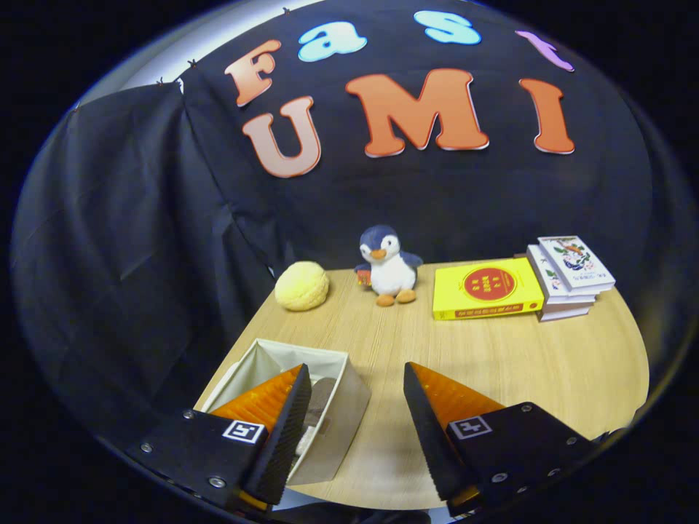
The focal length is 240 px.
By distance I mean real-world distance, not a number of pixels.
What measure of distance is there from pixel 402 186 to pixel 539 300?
526 mm

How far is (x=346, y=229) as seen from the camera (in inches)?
34.18

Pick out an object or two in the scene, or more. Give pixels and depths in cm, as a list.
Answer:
- wooden table (539, 364): 31.6 cm

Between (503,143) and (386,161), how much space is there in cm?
35.9

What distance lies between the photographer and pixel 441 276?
0.603 meters

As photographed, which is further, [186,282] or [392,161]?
[186,282]

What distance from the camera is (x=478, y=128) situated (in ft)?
1.591

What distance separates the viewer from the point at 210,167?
2.753 feet

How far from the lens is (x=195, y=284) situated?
86.2 centimetres

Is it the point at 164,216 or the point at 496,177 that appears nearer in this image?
the point at 496,177

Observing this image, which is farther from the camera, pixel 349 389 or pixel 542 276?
pixel 542 276

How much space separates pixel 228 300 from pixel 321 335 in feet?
2.007

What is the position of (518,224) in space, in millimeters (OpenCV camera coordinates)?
(529, -142, 608)

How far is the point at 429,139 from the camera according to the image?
0.560 metres

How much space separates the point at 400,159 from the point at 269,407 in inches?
28.13

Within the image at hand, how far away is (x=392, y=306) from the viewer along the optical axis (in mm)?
610

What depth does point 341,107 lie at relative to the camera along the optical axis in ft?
1.869

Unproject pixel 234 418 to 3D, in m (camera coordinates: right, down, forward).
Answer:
(-0.052, 0.078, 0.074)
